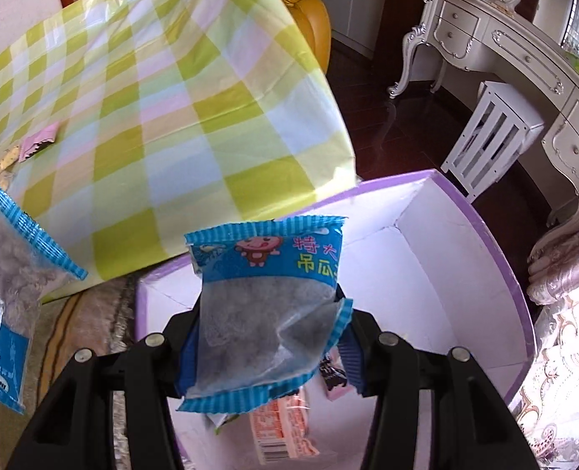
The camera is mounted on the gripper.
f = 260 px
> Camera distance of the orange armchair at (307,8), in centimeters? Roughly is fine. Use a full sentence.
The camera sees the orange armchair at (307,8) at a depth of 70 cm.
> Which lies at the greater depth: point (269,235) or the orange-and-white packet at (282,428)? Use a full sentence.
Of point (269,235) and the orange-and-white packet at (282,428), the more distant from the viewpoint is the orange-and-white packet at (282,428).
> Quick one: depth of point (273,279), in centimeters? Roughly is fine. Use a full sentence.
From the lens, point (273,279) is about 9 cm away.
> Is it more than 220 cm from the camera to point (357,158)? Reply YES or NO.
NO
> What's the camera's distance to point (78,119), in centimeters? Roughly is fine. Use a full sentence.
Seen from the camera, point (78,119) lies at a depth of 22 cm.
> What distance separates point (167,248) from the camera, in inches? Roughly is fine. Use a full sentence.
Point (167,248) sits 6 in from the camera.
